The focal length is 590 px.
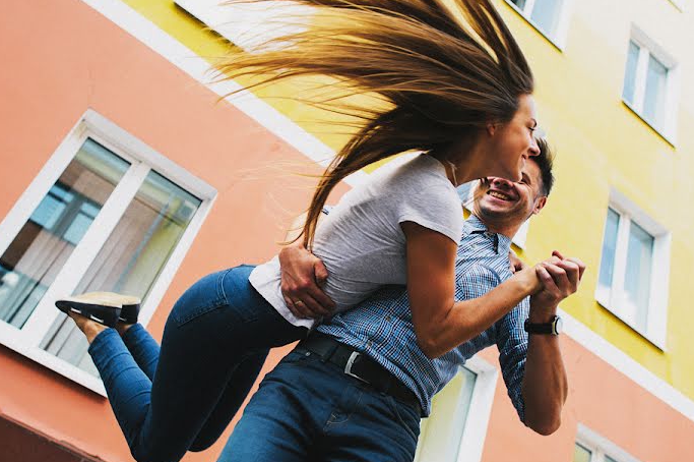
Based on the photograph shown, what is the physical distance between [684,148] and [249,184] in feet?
21.3

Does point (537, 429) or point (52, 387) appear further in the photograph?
point (52, 387)

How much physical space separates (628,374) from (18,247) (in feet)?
18.2

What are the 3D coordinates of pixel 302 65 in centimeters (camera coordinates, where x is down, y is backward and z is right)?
(-50, -175, -14)

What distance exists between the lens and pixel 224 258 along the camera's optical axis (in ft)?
13.4

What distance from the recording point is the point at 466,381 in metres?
5.14

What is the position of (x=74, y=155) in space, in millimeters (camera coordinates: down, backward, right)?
(-516, -3887, -1857)

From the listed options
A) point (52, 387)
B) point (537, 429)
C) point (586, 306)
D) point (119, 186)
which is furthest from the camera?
point (586, 306)

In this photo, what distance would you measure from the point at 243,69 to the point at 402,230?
822 millimetres

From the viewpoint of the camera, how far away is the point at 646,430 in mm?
5837

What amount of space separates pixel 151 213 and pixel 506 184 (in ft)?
8.93

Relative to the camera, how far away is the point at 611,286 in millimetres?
6692

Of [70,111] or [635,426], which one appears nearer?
[70,111]

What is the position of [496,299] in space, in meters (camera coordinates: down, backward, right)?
(0.18, -1.56, 0.39)

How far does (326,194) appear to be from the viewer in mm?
1843

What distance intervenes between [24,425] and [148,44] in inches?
106

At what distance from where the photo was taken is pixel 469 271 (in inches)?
77.9

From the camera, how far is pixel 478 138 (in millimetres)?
1681

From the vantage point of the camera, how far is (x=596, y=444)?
5.63 m

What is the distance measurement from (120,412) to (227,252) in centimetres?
212

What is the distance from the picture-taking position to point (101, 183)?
3988mm

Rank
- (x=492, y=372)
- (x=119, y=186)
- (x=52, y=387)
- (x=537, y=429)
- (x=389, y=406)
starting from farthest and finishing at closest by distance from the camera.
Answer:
(x=492, y=372), (x=119, y=186), (x=52, y=387), (x=537, y=429), (x=389, y=406)

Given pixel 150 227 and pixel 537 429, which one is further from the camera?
pixel 150 227
